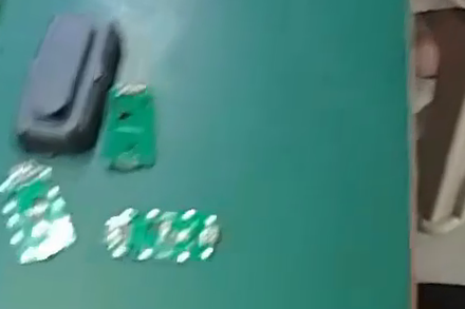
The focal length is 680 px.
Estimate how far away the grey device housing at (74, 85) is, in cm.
44.6
